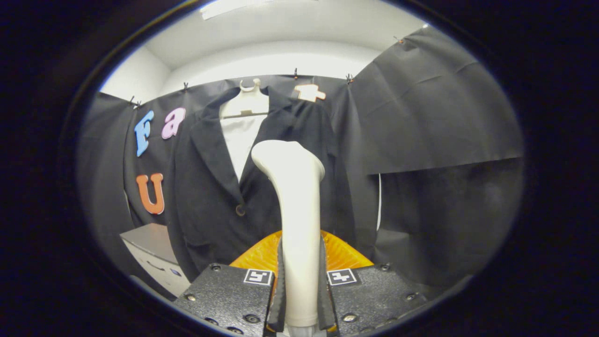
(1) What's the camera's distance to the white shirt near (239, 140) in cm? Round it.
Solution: 28 centimeters
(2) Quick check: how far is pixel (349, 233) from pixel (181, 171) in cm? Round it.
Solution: 42 centimeters
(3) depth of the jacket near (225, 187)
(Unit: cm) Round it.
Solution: 24 centimeters
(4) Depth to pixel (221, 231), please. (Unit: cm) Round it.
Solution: 23 centimeters
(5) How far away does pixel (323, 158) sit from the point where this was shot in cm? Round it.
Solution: 30 centimeters
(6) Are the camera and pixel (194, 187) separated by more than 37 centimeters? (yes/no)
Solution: no
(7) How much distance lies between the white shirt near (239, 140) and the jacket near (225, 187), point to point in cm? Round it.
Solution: 11 centimeters
